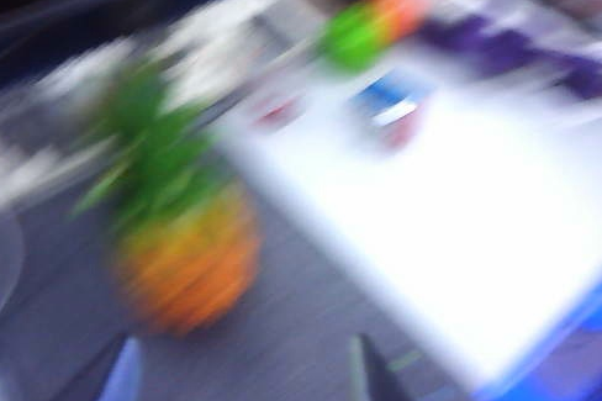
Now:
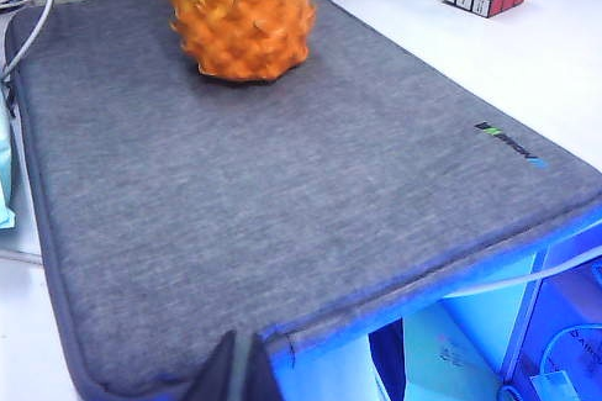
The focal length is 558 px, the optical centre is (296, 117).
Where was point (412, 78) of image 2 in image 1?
[344, 280]
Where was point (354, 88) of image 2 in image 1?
[299, 304]
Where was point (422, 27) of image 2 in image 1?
[341, 178]
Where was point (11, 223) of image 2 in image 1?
out of view
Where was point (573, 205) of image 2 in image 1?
out of view
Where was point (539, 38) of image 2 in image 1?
[437, 184]
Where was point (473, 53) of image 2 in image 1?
[386, 213]
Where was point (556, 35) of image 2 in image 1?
[450, 177]
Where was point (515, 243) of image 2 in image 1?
out of view
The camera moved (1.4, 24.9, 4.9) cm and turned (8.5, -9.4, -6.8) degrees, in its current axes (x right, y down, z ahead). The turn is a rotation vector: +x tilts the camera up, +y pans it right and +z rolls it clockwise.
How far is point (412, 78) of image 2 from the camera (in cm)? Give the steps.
In image 1: (344, 280)
Lens distortion: small
Corrected for the turn = (344, 280) rotated by (-8.5, 9.4, 6.8) degrees = (417, 391)
Parallax in y = 391 - 78 = 313 px
Pixels from centre = 391 - 117 = 274 px
Depth = (focal length * move down - pixels from centre * move ahead) / parallax = (558 * 24.9 - 274 * 4.9) / 313 = (13894.2 - 1342.6) / 313 = 12551.6 / 313 = 40.1 cm
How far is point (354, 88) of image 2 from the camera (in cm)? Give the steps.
In image 1: (299, 304)
Lens distortion: small
Corrected for the turn = (299, 304) rotated by (-8.5, 9.4, 6.8) degrees = (365, 409)
Parallax in y = 409 - 88 = 321 px
Pixels from centre = 409 - 117 = 292 px
Depth = (focal length * move down - pixels from centre * move ahead) / parallax = (558 * 24.9 - 292 * 4.9) / 321 = (13894.2 - 1430.8) / 321 = 12463.4 / 321 = 38.8 cm
